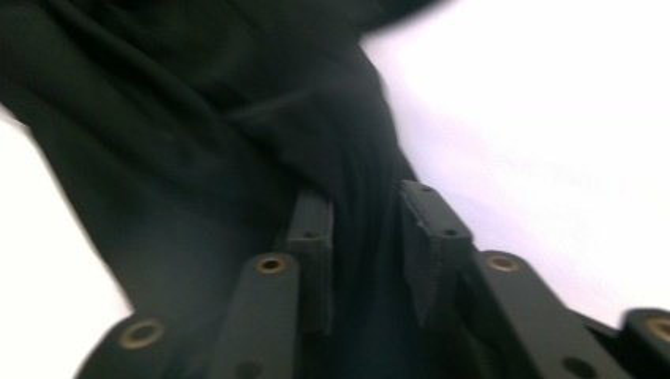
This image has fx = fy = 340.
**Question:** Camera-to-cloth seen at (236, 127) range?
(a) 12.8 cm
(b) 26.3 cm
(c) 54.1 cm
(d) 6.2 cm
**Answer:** a

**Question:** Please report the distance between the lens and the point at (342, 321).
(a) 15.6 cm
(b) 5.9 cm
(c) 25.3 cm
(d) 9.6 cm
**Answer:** d

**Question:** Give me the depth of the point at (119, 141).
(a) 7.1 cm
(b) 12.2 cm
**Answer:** b

